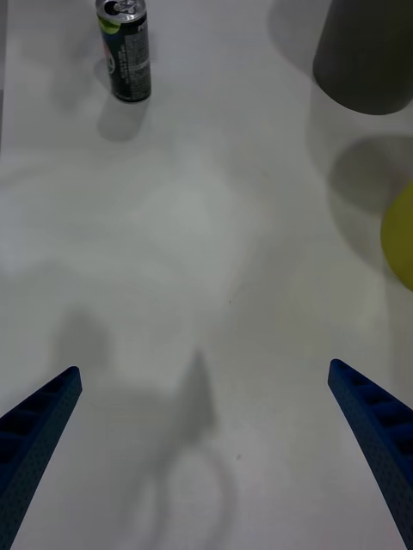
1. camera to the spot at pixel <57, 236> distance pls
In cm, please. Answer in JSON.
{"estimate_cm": 35}
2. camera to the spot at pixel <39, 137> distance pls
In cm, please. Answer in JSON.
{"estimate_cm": 39}
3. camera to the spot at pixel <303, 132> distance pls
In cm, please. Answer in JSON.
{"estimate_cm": 45}
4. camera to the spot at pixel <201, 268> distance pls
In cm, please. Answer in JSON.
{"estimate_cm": 36}
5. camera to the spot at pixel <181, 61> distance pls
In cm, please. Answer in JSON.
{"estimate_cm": 47}
